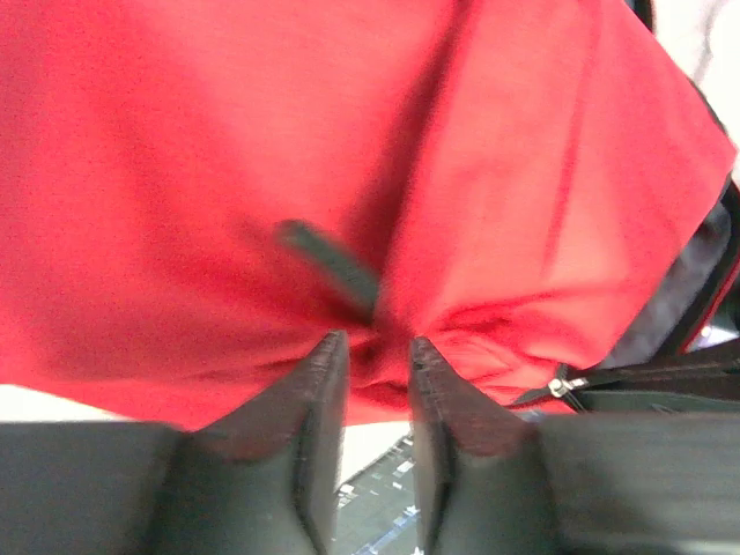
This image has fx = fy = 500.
<question>Where along the depth axis is point (626, 400), counting from the camera?
(A) 1.7 inches
(B) 2.9 inches
(C) 5.1 inches
(D) 8.8 inches</question>
<answer>(D) 8.8 inches</answer>
<question>Where along the depth axis is point (311, 396), counting from the camera?
(A) 1.7 inches
(B) 3.6 inches</question>
<answer>(B) 3.6 inches</answer>
<question>Where along the depth axis is point (407, 473), counting from the camera?
(A) 14.8 inches
(B) 42.1 inches
(C) 25.0 inches</question>
<answer>(A) 14.8 inches</answer>
<question>Where along the depth axis is point (623, 371), counting from the camera?
(A) 18.4 inches
(B) 38.0 inches
(C) 78.4 inches
(D) 8.9 inches</question>
<answer>(D) 8.9 inches</answer>
<question>Where along the depth axis is point (326, 451), counting from the camera?
(A) 3.5 inches
(B) 5.2 inches</question>
<answer>(A) 3.5 inches</answer>
<question>Where along the depth axis is point (470, 404), counting from the camera?
(A) 0.8 inches
(B) 3.4 inches
(C) 1.7 inches
(D) 0.4 inches</question>
<answer>(B) 3.4 inches</answer>
<question>Estimate depth: point (576, 397).
(A) 9.1 inches
(B) 18.1 inches
(C) 2.3 inches
(D) 4.5 inches</question>
<answer>(A) 9.1 inches</answer>
